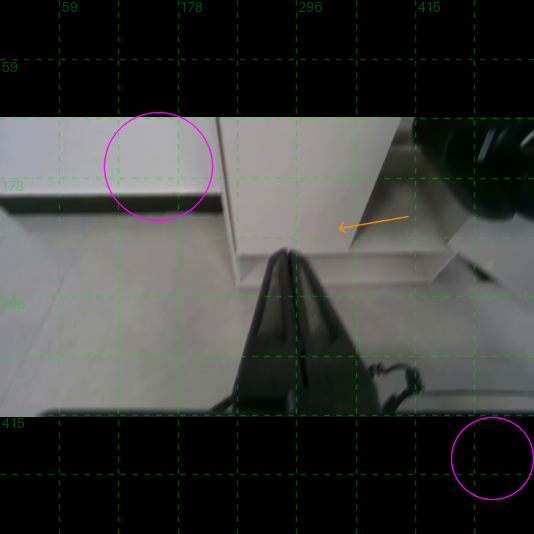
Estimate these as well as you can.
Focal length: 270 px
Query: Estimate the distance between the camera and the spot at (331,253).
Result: 0.474 meters
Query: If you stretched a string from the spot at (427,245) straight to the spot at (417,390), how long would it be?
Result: 0.252 meters
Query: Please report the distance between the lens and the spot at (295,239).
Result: 0.433 meters
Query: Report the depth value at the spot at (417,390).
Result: 0.451 meters
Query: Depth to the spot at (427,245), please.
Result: 0.493 meters
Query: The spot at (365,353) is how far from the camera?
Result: 0.491 meters
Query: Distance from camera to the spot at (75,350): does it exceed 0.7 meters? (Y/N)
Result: N
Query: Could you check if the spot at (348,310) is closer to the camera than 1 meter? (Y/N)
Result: Y
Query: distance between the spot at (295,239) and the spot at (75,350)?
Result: 0.423 meters
